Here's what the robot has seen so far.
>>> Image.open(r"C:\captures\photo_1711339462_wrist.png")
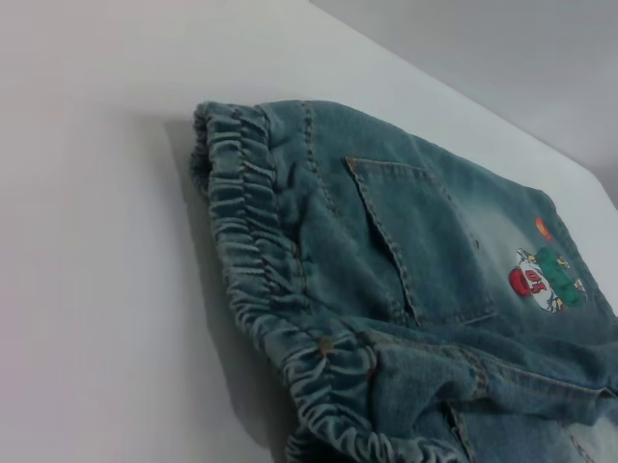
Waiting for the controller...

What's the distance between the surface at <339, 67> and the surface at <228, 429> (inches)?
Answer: It's about 13.5in.
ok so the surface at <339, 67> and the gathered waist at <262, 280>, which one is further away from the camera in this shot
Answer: The surface at <339, 67> sits farther back.
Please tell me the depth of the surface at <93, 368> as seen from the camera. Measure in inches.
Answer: Maybe 9.1in.
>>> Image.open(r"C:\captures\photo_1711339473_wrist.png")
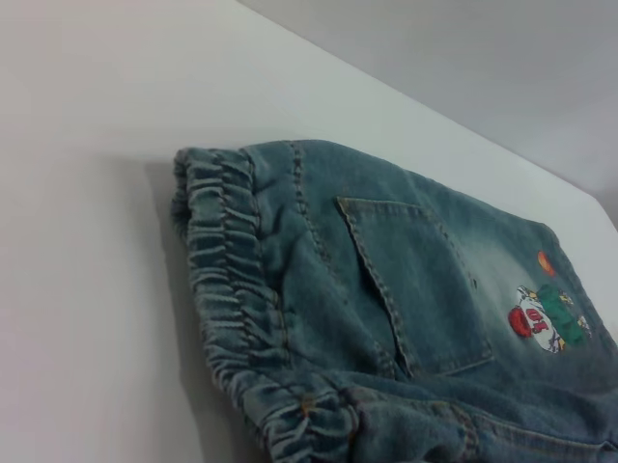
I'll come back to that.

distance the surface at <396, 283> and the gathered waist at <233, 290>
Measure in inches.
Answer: Looks like 5.7in.
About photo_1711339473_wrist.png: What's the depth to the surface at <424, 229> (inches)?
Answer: Approximately 17.6in.
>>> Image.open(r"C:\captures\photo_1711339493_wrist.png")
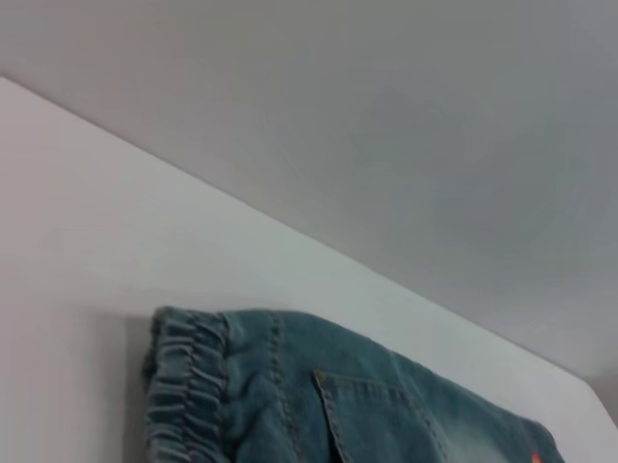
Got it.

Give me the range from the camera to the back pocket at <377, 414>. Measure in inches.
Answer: Maybe 16.2in.
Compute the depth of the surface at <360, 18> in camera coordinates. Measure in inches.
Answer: Its depth is about 15.1in.
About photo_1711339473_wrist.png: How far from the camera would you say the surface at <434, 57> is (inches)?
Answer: I'd say 22.2in.
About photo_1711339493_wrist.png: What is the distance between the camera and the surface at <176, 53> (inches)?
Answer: It's about 15.3in away.
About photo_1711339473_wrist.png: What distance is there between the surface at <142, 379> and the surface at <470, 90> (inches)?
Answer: My estimate is 19.3in.
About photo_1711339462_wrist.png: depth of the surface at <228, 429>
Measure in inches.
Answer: Depth: 10.1in.
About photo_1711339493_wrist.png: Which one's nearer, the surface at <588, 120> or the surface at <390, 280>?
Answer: Looks like the surface at <588, 120>.
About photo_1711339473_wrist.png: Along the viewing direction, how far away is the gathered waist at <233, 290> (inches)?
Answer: Depth: 11.3in.
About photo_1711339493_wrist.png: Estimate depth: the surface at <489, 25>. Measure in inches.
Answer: 15.9in from the camera.
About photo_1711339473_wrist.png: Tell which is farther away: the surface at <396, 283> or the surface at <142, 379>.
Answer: It would be the surface at <396, 283>.
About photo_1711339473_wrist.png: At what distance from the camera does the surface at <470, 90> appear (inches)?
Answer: 24.4in.
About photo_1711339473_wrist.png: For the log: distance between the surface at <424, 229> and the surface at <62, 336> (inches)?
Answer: Just about 11.2in.
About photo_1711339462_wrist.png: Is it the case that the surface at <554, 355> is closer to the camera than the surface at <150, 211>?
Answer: No
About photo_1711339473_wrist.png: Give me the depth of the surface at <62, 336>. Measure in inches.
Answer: Estimated at 9.5in.
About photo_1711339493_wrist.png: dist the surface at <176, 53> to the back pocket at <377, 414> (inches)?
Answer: roughly 11.0in
